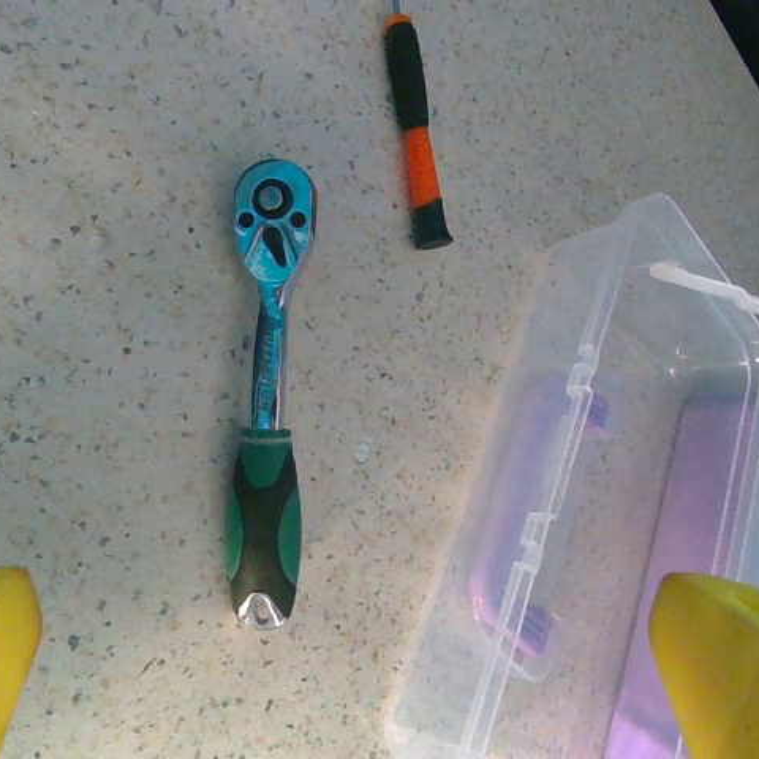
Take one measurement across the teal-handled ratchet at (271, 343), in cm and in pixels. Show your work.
Real size ≈ 15.2 cm
Edge pixels: (264, 630), (276, 159)
Apparent size = √((276 − 264)² + (630 − 159)²) = 471 px
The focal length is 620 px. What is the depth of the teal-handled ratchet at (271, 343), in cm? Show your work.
Depth = focal length × real size / apparent size = 620 × 15.2 / 471 = 20.0 cm
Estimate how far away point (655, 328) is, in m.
0.355
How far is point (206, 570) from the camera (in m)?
0.199
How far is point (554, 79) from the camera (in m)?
0.324
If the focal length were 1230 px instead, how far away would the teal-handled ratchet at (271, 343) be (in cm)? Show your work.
Depth = focal length × real size / apparent size = 1230 × 15.2 / 471 = 39.7 cm
